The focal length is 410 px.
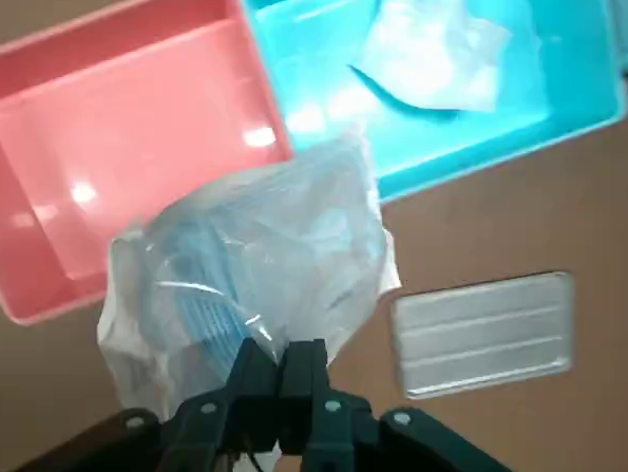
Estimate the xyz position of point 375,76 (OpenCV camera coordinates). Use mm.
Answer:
(67, -175, 446)

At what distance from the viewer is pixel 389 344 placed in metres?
0.544

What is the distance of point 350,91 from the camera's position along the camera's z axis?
1.545 feet

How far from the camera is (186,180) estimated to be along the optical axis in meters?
0.478

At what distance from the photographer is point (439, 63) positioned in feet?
1.509

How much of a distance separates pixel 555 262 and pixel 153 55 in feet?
1.816

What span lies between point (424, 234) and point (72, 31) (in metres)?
0.429

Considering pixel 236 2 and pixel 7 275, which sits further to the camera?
pixel 7 275

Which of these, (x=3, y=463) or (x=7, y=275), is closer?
(x=7, y=275)

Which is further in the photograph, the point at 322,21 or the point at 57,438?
the point at 57,438

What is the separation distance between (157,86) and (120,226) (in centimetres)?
16.9

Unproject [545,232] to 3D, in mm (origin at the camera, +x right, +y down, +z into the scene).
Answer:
(296, -4, 524)

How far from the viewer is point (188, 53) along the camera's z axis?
449mm

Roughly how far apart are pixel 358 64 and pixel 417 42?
0.070 metres

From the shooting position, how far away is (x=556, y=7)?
0.427m

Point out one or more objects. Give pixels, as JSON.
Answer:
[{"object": "wrapped mask", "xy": [254, 262]}]

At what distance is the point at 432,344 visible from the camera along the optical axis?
21.46 inches

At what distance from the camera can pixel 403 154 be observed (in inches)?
19.28
